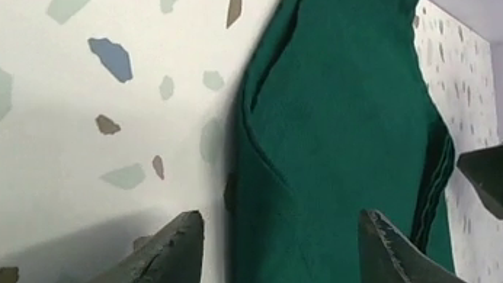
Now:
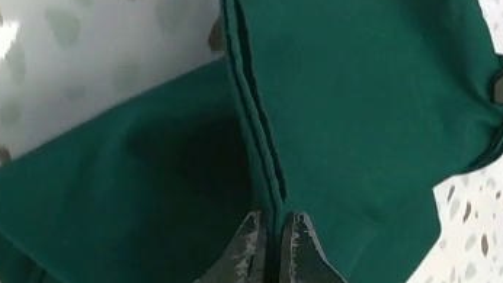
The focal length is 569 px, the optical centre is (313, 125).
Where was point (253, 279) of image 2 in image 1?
on the gripper
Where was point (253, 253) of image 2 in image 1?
on the gripper
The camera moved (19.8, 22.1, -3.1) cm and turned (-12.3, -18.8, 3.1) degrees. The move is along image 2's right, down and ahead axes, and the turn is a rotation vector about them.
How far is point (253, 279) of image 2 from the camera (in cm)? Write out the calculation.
In image 1: it moves with the camera, so can't triangulate
Depth ≈ 9.7 cm
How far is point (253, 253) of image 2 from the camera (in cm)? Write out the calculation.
In image 1: it moves with the camera, so can't triangulate
Depth ≈ 11.1 cm
